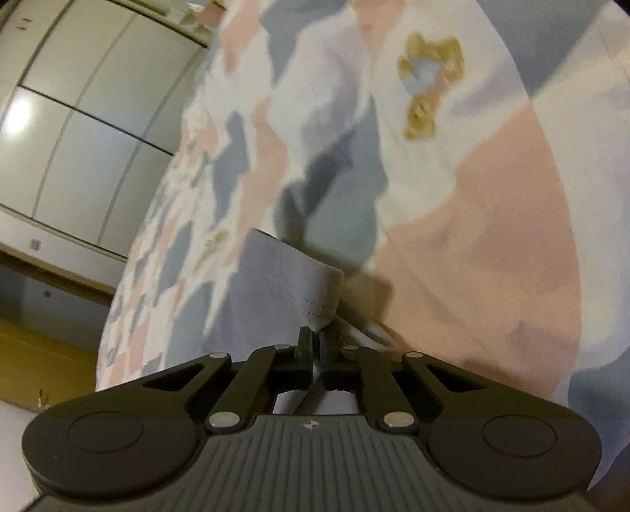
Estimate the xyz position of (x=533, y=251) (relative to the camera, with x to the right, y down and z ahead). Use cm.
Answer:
(8.7, -0.7, 9.4)

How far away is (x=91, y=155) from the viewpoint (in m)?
1.515

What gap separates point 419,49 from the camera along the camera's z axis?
138mm

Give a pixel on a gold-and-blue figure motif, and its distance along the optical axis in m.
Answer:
(427,85), 0.143 m

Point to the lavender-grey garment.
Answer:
(276,284)

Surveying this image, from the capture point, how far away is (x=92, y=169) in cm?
156.6

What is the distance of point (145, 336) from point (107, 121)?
5.931 feet

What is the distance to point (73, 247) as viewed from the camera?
5.529 feet

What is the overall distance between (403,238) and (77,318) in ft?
13.011

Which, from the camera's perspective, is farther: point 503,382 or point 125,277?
point 125,277

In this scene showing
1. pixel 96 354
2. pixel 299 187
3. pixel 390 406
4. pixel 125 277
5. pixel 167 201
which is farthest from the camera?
pixel 96 354

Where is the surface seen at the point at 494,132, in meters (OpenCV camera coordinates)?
(0.087, -0.065, 0.111)

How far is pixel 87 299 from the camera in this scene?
2.761 meters

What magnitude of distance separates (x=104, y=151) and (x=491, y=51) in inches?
88.35

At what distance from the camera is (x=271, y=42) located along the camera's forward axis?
26.9cm

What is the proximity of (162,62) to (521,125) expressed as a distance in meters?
2.258

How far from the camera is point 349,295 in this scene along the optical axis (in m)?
0.184

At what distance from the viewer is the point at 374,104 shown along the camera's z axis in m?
0.198

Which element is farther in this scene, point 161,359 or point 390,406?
point 161,359
